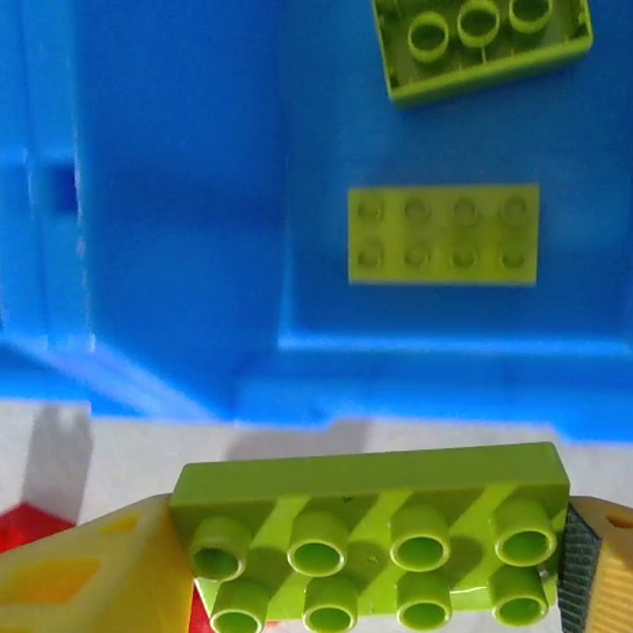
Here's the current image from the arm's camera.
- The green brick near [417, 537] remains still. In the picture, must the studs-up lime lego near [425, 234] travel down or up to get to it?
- down
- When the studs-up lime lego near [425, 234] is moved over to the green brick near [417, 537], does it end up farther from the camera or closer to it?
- closer
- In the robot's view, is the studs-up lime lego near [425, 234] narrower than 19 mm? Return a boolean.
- false
